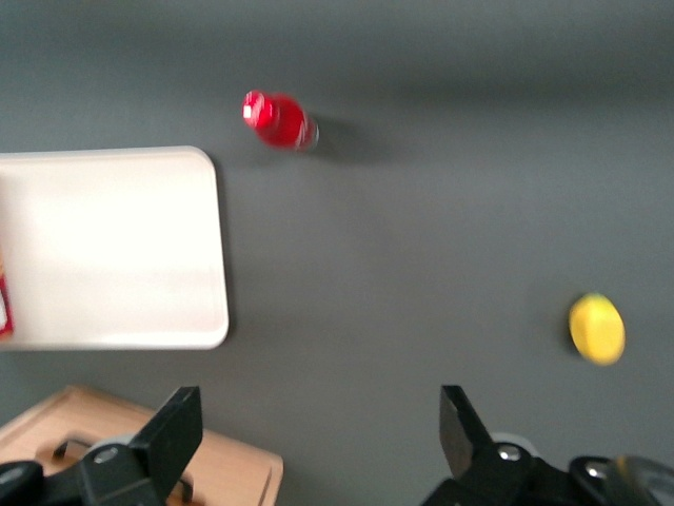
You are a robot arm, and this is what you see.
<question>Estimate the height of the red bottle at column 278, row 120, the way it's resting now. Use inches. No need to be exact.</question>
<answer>7 in</answer>
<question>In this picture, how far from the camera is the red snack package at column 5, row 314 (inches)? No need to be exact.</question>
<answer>22 in</answer>
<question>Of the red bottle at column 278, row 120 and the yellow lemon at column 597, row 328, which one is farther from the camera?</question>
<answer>the yellow lemon</answer>
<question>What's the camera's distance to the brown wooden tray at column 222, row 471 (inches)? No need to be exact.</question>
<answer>21 in</answer>
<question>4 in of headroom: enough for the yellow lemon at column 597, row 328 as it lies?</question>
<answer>yes</answer>
